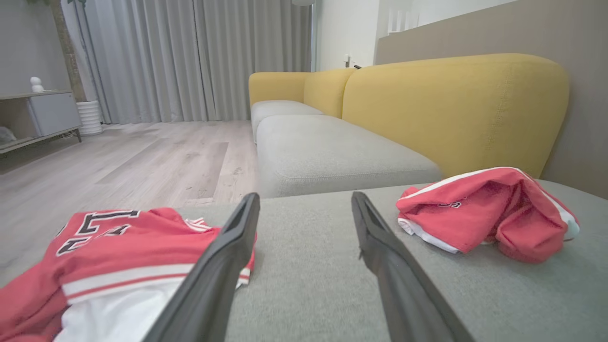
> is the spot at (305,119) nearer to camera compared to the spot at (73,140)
Yes
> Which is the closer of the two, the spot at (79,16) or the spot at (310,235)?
The spot at (310,235)
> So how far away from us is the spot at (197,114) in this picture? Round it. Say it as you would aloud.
Eleven feet
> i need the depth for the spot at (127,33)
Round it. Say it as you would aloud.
Nine feet
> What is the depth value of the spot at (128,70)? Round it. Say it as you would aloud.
Ten feet
